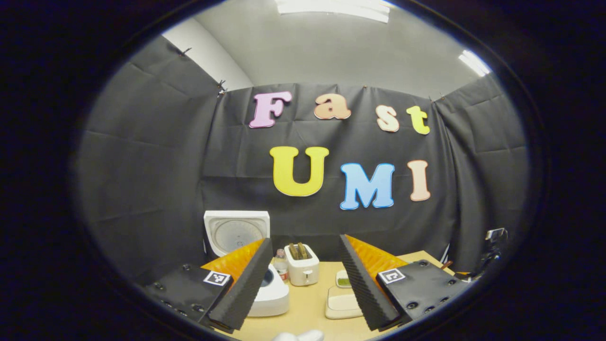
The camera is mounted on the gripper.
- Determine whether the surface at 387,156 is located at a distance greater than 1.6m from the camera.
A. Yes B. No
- B.
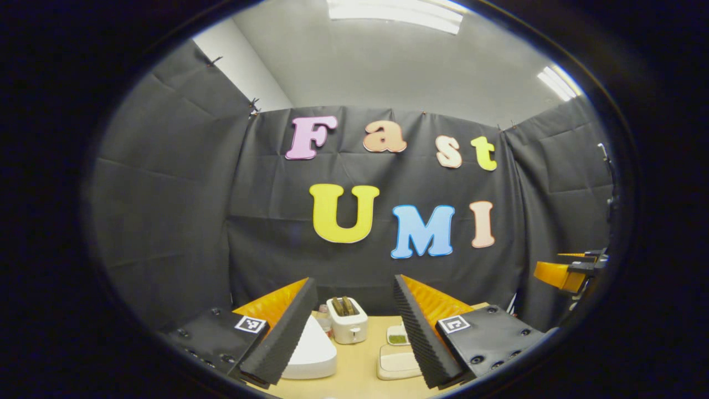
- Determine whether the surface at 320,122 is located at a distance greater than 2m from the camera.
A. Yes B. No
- B.
